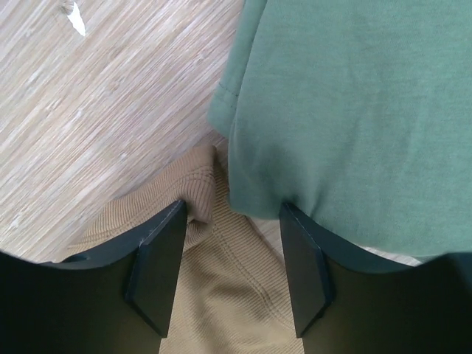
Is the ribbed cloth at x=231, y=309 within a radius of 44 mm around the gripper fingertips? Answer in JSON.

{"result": false}

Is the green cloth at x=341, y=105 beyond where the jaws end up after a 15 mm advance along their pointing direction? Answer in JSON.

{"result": true}

